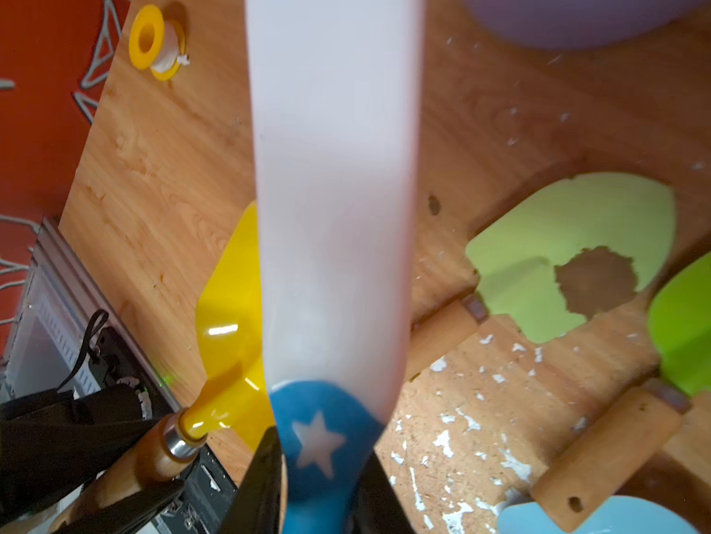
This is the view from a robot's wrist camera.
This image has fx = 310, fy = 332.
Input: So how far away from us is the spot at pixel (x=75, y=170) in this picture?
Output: 16.7 inches
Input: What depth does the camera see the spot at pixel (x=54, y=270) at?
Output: 16.3 inches
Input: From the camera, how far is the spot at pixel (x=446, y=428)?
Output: 9.2 inches
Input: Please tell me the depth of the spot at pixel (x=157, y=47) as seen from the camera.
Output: 11.4 inches
